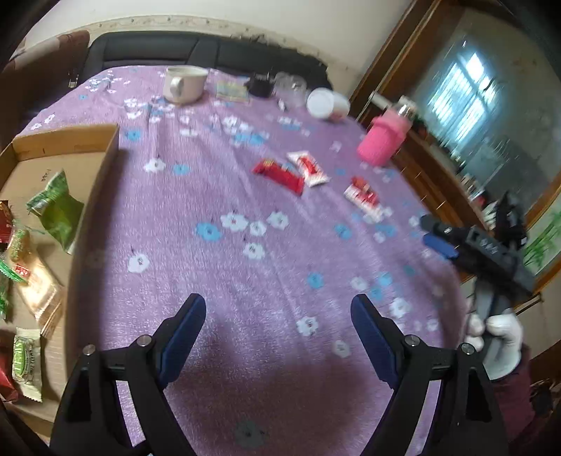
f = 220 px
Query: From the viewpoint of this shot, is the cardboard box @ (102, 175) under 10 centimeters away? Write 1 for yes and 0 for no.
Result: 0
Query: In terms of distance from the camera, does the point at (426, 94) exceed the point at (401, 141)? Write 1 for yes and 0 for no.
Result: 1
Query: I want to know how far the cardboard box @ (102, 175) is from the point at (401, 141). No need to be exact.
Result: 53 centimeters
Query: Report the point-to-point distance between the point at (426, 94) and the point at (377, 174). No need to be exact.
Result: 143 centimeters
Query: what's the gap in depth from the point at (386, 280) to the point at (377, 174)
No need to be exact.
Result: 18 centimeters
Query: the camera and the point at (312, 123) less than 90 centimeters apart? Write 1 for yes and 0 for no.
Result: 1
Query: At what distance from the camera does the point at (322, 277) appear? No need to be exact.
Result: 21 centimeters
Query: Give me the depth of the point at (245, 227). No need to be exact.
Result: 21 centimeters
